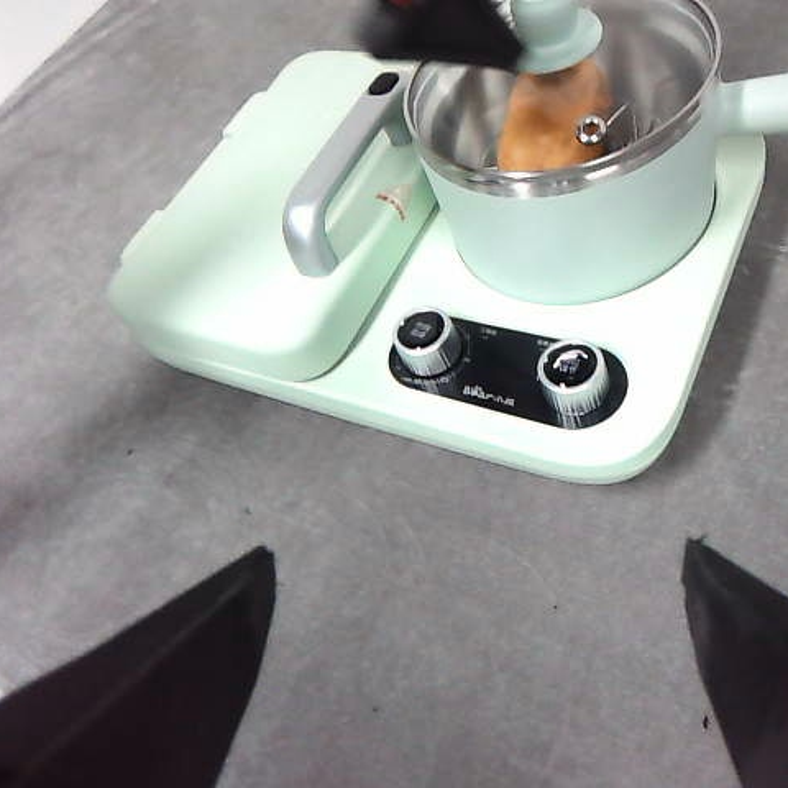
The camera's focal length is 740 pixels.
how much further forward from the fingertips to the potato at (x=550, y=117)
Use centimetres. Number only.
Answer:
28.2
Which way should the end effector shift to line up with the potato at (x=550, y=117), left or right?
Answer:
right
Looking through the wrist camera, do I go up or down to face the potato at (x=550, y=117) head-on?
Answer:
up
